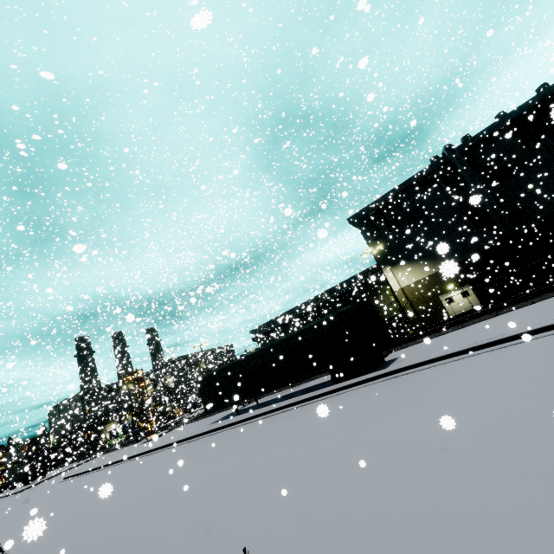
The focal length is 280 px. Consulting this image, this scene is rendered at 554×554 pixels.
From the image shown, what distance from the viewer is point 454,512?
337 cm

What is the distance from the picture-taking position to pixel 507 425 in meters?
4.77

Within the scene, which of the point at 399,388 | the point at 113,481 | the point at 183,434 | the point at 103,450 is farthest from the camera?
the point at 103,450

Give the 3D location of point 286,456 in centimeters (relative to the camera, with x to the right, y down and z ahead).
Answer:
(28, 513, 792)

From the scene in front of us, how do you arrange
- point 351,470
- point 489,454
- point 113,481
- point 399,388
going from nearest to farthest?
point 489,454 < point 351,470 < point 399,388 < point 113,481

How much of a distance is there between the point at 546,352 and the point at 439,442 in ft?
16.7

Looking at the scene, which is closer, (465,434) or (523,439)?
(523,439)

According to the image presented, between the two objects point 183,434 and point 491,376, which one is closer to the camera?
point 491,376

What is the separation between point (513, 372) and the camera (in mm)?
7113

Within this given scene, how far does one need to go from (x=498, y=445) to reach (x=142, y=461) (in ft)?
71.0

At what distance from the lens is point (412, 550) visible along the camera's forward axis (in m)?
3.07

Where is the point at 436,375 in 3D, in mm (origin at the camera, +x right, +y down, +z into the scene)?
(5725, 3522, 9930)

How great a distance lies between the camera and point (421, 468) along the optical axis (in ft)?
15.0

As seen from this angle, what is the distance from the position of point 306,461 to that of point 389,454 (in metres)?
2.32

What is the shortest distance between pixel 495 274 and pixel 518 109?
15.9m

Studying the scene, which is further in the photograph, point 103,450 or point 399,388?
point 103,450

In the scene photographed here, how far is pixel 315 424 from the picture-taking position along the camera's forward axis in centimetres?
1008

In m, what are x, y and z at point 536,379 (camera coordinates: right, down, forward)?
(5.76, 2.28, 6.16)

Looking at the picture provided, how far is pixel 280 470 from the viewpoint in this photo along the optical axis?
23.2 ft

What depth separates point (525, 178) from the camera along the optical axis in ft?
87.7

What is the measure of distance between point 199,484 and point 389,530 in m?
7.27

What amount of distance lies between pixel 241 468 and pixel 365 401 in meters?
4.98

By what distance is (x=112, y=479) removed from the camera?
1680 centimetres
